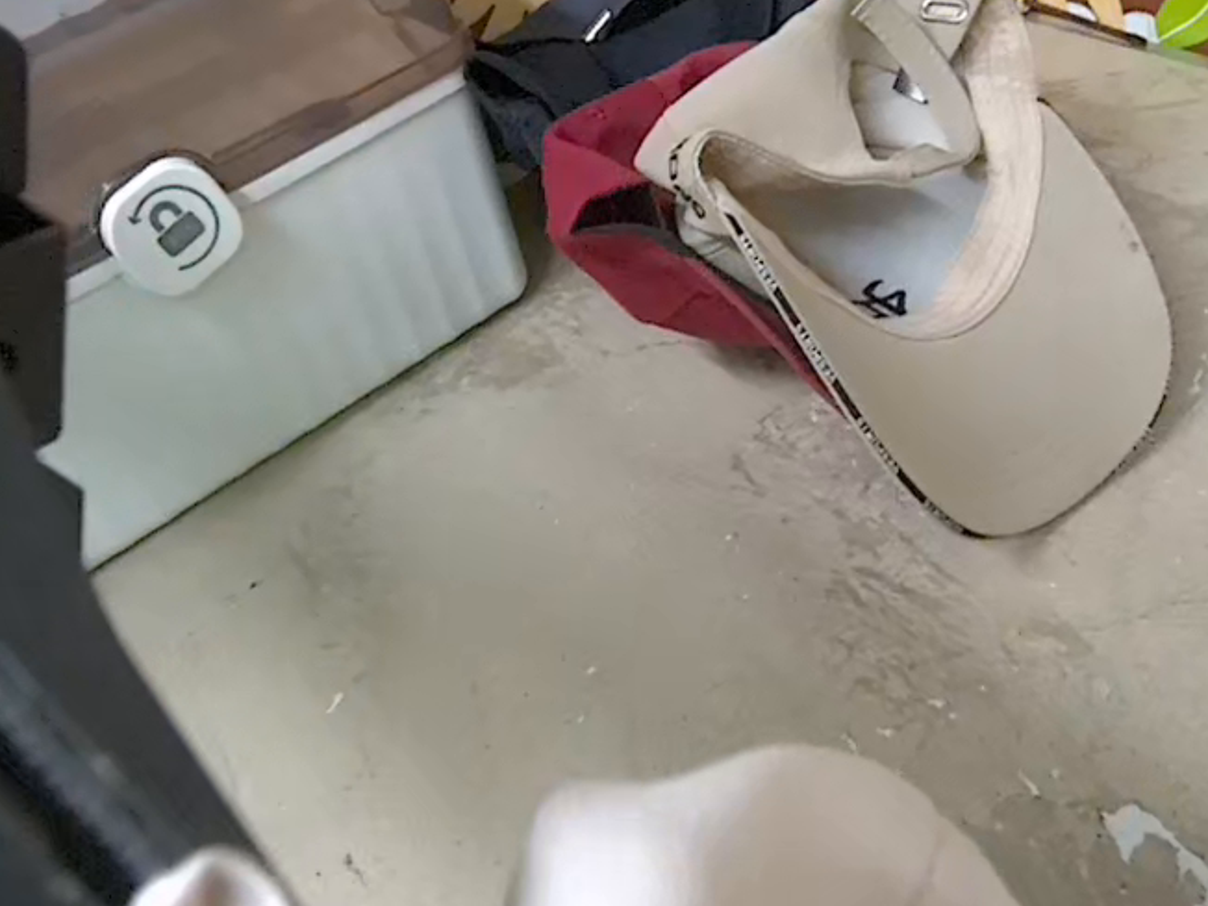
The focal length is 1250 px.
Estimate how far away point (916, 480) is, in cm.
44.0
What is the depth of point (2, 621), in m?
0.08
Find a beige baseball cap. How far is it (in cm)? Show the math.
Position in the image: (879, 176)
Edges: (786, 25), (1099, 482)
Span in the image = √((1099 − 786)² + (482 − 25)²) = 554 px
Actual span ≈ 22.0 cm
Distance = focal length × actual span / span in the image = 1250 × 22.0 / 554 = 49.6 cm
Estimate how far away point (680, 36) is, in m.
0.73
